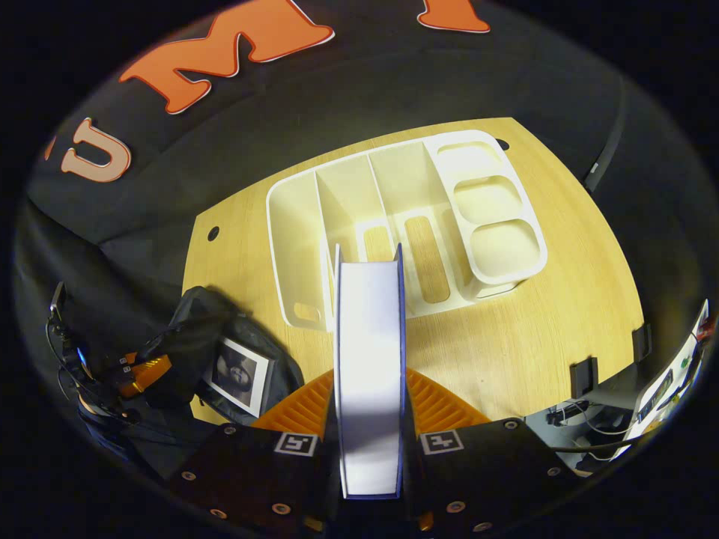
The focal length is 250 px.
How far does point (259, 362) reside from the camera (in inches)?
15.81

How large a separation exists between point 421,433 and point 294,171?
66.7 centimetres

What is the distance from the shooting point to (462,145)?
9.90 inches

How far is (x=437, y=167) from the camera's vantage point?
0.263 meters

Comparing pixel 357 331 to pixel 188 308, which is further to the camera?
pixel 188 308

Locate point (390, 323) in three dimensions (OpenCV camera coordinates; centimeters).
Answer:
(1.6, 3.2, 12.2)

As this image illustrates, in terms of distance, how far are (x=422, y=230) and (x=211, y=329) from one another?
0.452 m

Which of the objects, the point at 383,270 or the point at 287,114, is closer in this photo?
the point at 383,270

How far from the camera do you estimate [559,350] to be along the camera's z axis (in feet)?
0.901

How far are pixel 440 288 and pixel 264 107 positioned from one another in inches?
20.64

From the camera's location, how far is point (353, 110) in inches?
15.92

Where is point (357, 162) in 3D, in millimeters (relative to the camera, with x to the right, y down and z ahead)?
(-3, -169, 307)

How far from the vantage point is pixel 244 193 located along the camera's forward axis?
659 mm

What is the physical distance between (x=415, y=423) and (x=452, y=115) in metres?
0.626

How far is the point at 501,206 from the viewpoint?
0.242 meters

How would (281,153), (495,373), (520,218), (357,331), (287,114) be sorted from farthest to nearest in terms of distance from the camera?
(281,153), (287,114), (495,373), (520,218), (357,331)

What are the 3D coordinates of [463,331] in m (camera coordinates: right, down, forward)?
(0.167, 0.111, 0.348)

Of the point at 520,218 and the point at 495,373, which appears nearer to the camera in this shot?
the point at 520,218

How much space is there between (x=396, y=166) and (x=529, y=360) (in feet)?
1.313

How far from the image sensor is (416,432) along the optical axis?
7.3cm

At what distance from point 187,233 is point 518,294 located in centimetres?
107.9

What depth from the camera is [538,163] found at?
0.386 metres

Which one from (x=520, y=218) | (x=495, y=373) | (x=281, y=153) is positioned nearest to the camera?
(x=520, y=218)
